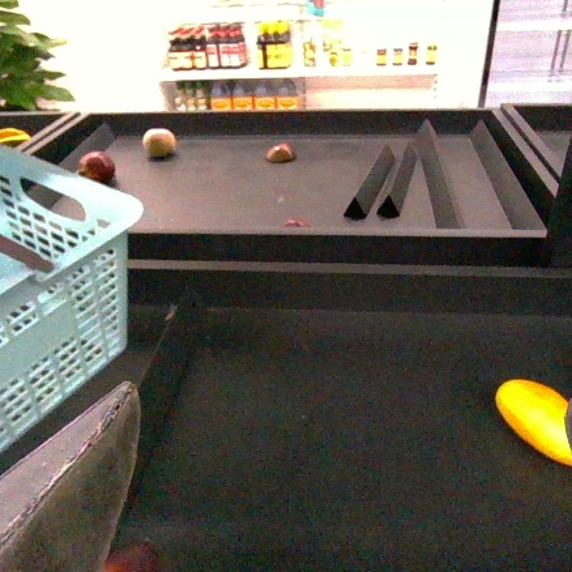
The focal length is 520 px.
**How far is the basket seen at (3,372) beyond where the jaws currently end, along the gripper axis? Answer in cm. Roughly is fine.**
Something like 26 cm.

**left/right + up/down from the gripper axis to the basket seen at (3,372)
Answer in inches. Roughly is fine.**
It's 10 in left and 8 in down in the gripper's frame.

